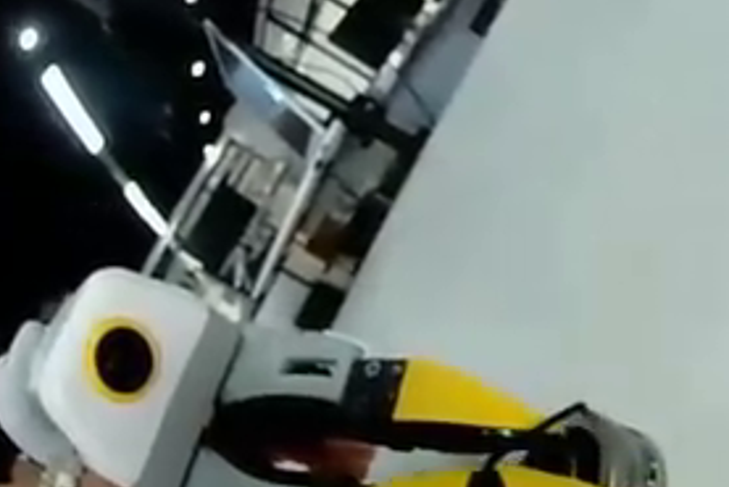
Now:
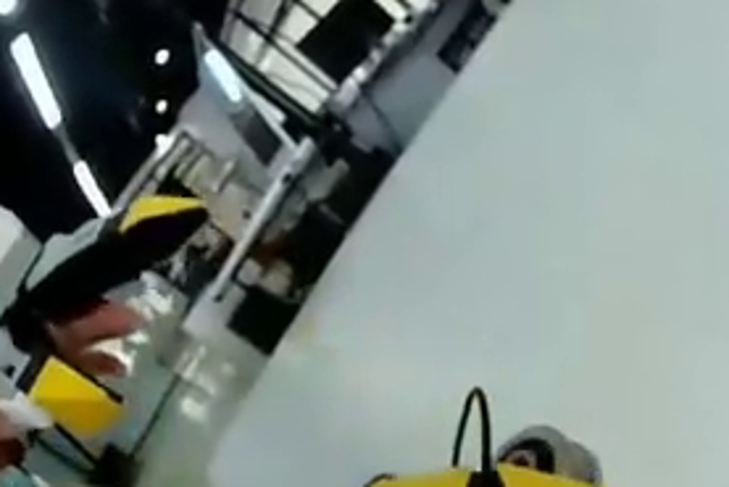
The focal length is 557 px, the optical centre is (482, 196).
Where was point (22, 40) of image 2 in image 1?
[51, 72]
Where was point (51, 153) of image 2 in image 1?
[98, 178]
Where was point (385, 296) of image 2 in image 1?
[424, 274]
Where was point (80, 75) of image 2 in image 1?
[114, 97]
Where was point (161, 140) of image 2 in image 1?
[209, 151]
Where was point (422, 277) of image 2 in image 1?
[459, 250]
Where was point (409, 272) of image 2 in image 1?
[446, 246]
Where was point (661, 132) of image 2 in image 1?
[697, 52]
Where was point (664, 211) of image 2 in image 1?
[710, 138]
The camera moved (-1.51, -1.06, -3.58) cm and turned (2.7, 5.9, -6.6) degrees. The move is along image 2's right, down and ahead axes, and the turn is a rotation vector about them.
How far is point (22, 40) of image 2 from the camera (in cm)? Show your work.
Match in image 1: (51, 72)
Lens distortion: too large to triangulate
Depth ≈ 207.9 cm
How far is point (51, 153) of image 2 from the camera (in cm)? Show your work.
Match in image 1: (98, 178)
Lens distortion: too large to triangulate
Depth ≈ 377.4 cm
